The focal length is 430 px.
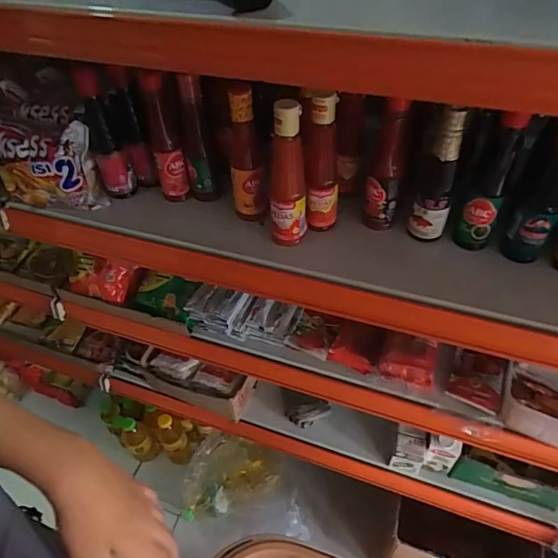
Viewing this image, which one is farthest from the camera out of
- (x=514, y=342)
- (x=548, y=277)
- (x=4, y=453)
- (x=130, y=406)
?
(x=130, y=406)

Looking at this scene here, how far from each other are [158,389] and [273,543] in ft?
1.553

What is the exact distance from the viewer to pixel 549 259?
1.575 feet

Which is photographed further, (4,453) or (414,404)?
(414,404)

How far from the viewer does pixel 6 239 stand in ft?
2.658

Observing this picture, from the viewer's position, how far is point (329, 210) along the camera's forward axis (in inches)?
20.12

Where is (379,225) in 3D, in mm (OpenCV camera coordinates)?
(122, -64, 525)

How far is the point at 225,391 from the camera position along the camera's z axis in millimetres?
809

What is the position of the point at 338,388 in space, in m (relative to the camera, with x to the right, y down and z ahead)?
(0.086, 0.159, 0.629)

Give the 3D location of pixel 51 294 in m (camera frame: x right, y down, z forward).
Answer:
(-0.385, 0.027, 0.734)

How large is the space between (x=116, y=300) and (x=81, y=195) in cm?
20.5

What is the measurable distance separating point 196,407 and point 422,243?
1.890ft

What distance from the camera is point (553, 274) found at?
0.483 metres

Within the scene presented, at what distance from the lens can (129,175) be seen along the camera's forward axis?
579 mm

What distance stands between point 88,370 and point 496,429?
0.795m

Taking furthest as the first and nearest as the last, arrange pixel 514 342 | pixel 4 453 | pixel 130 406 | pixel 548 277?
pixel 130 406
pixel 548 277
pixel 514 342
pixel 4 453

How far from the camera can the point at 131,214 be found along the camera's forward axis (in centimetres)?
57.7

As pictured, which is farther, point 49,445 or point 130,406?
point 130,406

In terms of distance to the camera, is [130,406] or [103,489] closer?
[103,489]

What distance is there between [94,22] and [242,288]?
0.290m

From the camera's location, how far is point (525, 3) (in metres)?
0.601

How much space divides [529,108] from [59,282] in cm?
70.6

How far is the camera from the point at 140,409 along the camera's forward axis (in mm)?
1136
